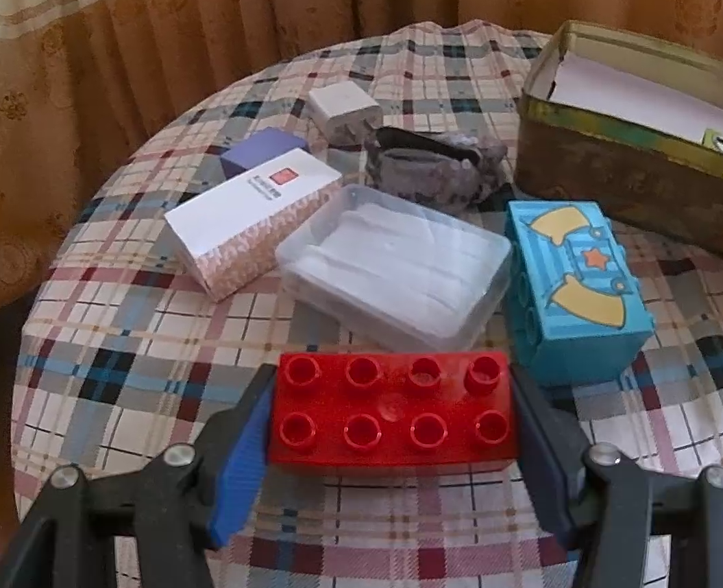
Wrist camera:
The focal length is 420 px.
Prompt: What distance separates the point at (677, 221) from the camera?
A. 13.2 in
B. 6.2 in
Response: B.

Prompt: Report the depth value at the round table at pixel (403, 586).
A. 0.8 in
B. 3.8 in
C. 1.7 in
D. 0.4 in
Response: B.

Prompt: What distance separates the round table at pixel (403, 586) from the red building brick at pixel (393, 414)?
A. 2.0 in
B. 1.0 in
Response: A.

Prompt: What's the distance to the point at (144, 306) from the camera position?
A. 6.6 in
B. 11.0 in
Response: A.

Prompt: What depth would a depth sensor at the camera report for the red building brick at pixel (393, 414)?
A. 20.2 in
B. 4.0 in
C. 6.8 in
D. 11.7 in
Response: B.

Prompt: In this picture, how far from the camera is the point at (123, 195)?
A. 8.8 in
B. 27.2 in
C. 15.5 in
D. 5.0 in
Response: A.

Prompt: Depth-wise, the point at (609, 176) or the point at (682, 42): which comes first?
A. the point at (682, 42)
B. the point at (609, 176)
Response: B.

